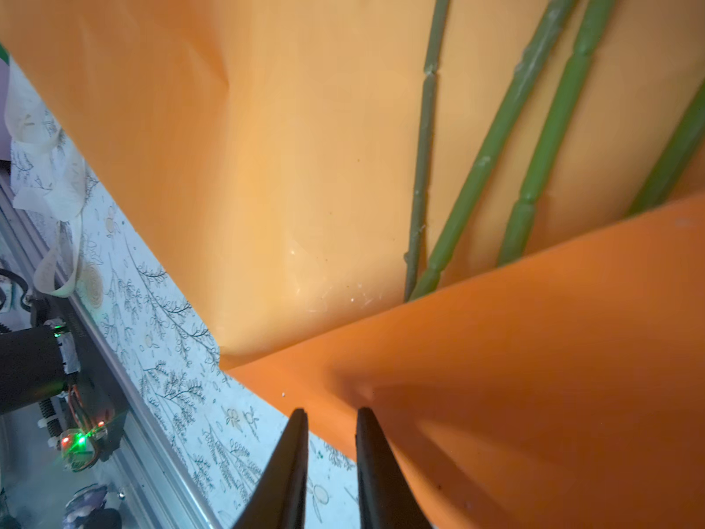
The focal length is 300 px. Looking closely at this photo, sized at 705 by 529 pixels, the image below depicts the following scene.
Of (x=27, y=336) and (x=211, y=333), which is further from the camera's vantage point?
(x=27, y=336)

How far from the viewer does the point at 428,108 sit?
0.097 meters

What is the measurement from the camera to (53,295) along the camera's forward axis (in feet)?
0.845

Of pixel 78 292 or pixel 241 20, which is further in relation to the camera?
pixel 78 292

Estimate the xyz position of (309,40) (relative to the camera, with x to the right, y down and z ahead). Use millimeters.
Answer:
(-17, -81, 112)

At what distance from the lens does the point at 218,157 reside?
13.7 centimetres

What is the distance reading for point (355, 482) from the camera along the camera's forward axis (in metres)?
0.132

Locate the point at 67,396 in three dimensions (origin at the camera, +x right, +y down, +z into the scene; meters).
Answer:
(-0.265, 0.115, 0.260)

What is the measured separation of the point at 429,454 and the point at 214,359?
0.130 m

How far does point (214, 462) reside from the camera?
18.4 cm

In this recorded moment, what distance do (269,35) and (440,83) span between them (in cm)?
7.4

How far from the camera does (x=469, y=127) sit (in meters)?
0.093

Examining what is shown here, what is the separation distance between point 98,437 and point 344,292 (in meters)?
0.271

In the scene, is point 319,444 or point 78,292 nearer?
point 319,444

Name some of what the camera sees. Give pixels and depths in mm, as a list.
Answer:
- cream ribbon (46, 183): 281 mm

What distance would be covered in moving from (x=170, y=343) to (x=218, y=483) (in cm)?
8.9

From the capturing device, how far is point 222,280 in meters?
0.157

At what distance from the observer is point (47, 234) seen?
29.6cm
